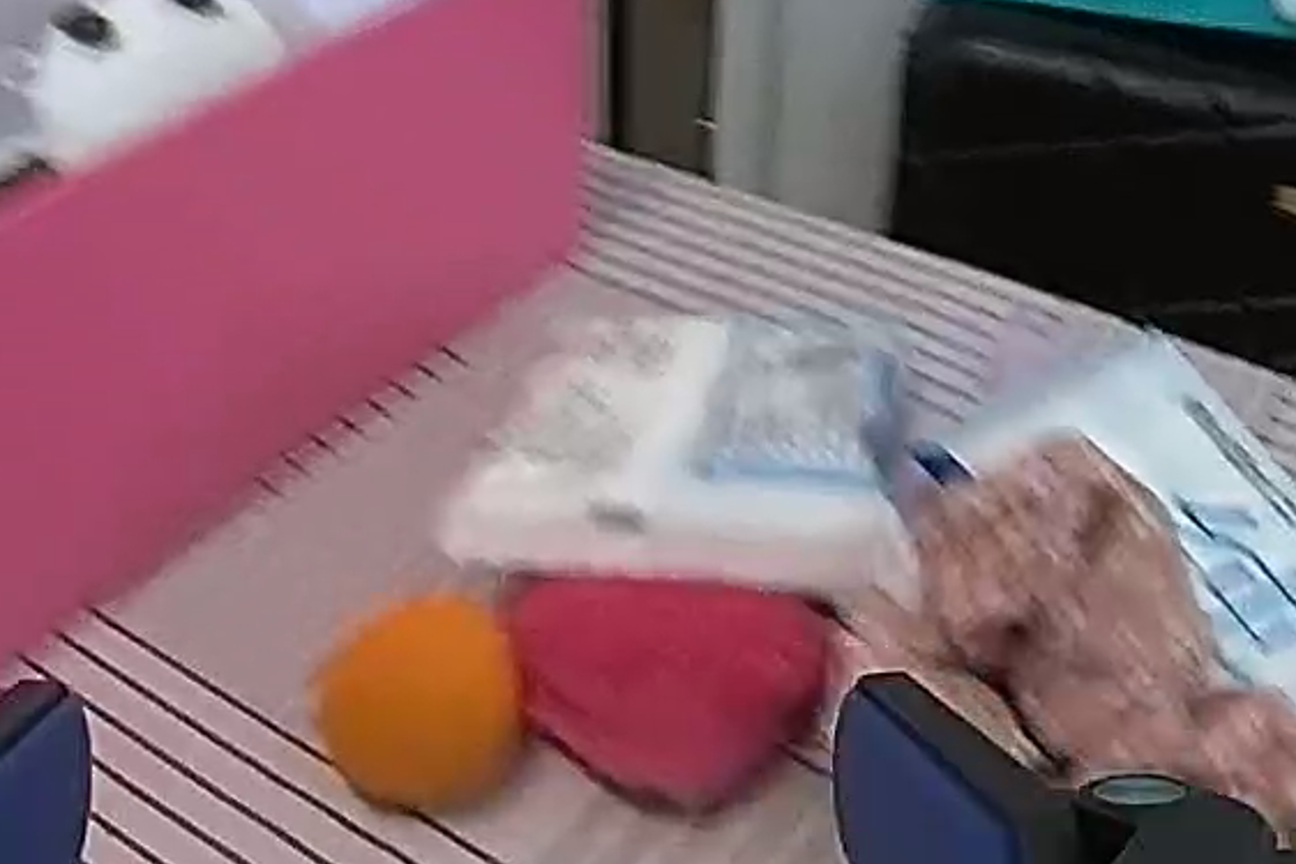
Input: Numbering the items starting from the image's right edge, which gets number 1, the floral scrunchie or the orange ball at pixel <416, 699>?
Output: The floral scrunchie.
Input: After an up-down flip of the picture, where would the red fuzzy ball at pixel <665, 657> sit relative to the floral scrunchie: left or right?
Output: Left.
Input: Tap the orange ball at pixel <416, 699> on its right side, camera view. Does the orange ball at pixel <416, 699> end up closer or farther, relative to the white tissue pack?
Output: Farther.
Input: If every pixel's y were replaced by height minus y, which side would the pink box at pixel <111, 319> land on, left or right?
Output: Left.
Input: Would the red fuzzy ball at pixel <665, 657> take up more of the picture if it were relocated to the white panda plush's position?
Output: No.
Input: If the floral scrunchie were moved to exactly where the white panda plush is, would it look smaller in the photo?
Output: Yes.
